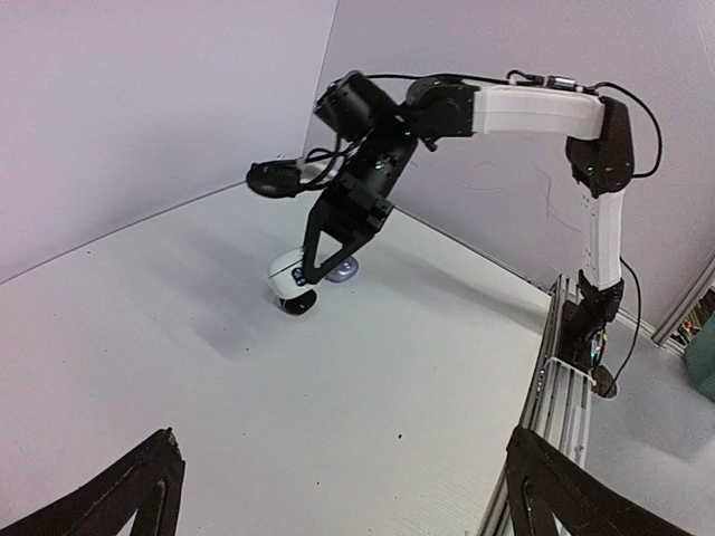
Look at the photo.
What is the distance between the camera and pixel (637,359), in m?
Around 0.627 meters.
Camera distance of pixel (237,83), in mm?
Around 690 millimeters.
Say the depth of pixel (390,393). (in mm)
Around 469 millimeters.
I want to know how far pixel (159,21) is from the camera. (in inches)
Around 18.4 inches.
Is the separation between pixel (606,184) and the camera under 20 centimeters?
No.
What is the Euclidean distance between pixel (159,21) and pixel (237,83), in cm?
Around 23.6 centimeters.
